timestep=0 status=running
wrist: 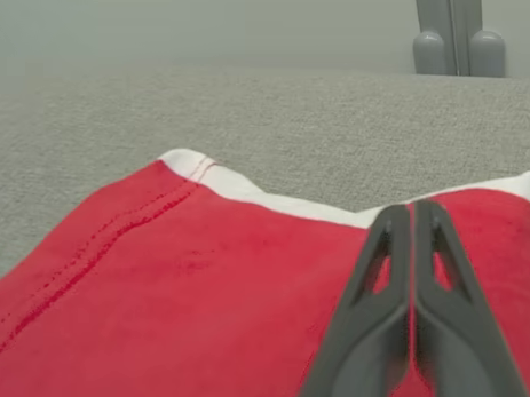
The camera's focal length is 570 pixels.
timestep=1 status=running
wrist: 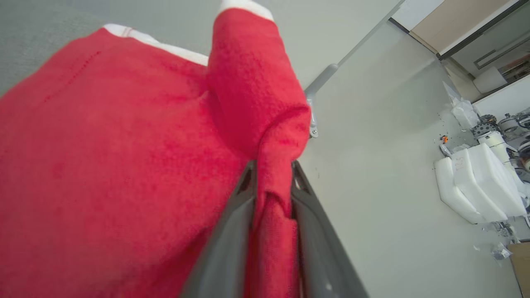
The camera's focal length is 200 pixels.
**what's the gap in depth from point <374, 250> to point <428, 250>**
16.3 cm.

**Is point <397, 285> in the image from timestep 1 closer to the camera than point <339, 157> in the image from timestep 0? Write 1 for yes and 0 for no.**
0

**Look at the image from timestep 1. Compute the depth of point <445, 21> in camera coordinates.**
266.0 cm.

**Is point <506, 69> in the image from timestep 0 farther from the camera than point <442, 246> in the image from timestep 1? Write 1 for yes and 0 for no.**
0

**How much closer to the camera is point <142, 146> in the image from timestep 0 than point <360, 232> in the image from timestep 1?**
52.5 cm.

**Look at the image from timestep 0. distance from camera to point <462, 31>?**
59.8 cm.

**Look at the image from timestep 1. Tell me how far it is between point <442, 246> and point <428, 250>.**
14.9 cm.

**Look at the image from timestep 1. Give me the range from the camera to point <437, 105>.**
205.4 cm.

